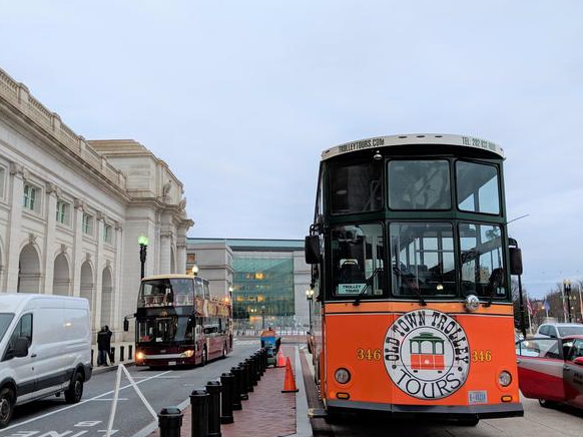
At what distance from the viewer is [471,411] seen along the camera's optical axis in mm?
7662

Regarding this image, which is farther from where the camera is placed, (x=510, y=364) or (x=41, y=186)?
(x=41, y=186)

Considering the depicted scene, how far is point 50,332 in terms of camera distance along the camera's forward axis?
1213 centimetres

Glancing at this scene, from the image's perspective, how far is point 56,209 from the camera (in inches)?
1425

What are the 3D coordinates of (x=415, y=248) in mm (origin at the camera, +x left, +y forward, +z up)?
(-1698, 8054, -407)

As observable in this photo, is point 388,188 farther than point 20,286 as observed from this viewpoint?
No

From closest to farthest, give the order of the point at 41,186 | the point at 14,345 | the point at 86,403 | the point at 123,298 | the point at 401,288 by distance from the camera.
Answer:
1. the point at 401,288
2. the point at 14,345
3. the point at 86,403
4. the point at 41,186
5. the point at 123,298

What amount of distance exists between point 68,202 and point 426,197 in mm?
34543

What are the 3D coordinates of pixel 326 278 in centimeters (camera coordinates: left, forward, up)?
(-50, 850, -87)

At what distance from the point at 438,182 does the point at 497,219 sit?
3.34 feet

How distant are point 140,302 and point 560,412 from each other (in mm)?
17095

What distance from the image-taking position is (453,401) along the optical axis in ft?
25.2

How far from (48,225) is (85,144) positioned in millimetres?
9733

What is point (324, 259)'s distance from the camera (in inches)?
341

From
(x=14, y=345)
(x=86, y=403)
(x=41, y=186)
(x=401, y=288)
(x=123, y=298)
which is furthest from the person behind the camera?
(x=123, y=298)

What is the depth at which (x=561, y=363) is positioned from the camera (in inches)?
466

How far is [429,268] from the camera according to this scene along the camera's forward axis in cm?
805

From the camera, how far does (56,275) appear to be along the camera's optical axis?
38.3 m

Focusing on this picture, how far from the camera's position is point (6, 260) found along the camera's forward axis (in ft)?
96.5

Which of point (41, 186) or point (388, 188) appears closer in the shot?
point (388, 188)

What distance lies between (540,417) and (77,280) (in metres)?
33.8

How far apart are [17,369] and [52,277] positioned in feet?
86.6

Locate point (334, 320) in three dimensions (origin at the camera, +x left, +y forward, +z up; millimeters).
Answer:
(-601, 8233, -1441)
